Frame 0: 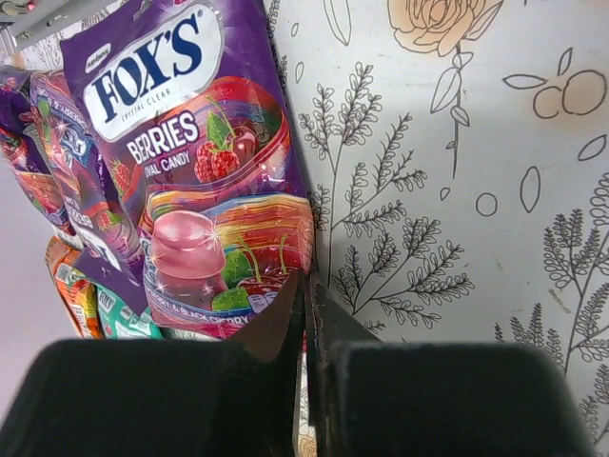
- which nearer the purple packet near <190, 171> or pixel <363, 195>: pixel <363, 195>
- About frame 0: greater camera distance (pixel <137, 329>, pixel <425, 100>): pixel <137, 329>
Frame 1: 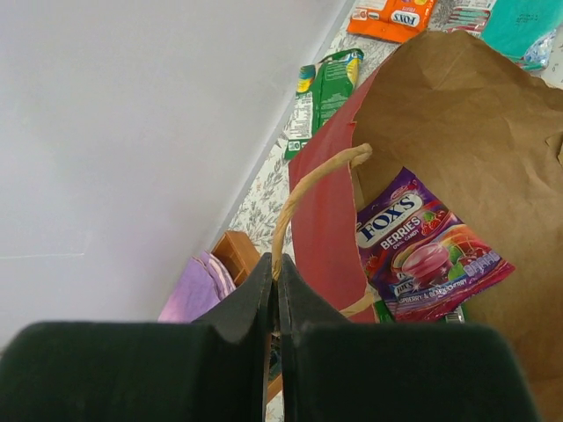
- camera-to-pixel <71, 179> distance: 50.7 cm
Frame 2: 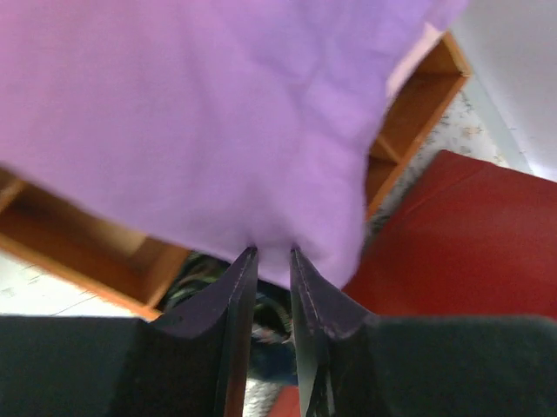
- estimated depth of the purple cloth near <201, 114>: 12.4 cm
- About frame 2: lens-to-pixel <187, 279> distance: 17.1 cm
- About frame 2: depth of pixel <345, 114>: 16.4 cm
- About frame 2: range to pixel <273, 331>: 19.6 cm
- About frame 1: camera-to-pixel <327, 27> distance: 59.3 cm
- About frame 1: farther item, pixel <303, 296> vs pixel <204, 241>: pixel <204, 241>
